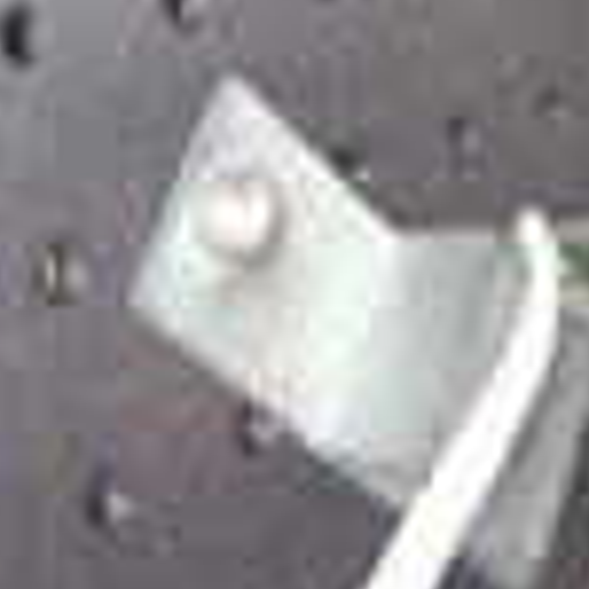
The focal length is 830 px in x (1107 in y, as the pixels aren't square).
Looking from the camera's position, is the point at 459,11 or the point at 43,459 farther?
the point at 459,11

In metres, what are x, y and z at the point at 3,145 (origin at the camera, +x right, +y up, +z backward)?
(-0.037, 0.014, -0.101)

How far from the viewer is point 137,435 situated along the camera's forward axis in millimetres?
110

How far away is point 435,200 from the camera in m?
0.136

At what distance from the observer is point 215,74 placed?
0.380 ft

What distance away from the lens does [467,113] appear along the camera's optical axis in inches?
5.51

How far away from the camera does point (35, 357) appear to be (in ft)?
0.339

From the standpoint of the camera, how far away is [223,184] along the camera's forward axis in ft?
0.356

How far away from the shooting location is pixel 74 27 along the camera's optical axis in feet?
0.345

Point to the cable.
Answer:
[412,569]

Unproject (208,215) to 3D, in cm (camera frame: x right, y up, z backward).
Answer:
(-1.1, 0.8, -10.8)

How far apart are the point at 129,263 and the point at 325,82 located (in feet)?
0.123

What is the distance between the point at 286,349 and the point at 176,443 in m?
0.019

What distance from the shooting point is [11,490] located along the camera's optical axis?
0.101 meters

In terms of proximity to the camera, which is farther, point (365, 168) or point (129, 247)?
point (365, 168)
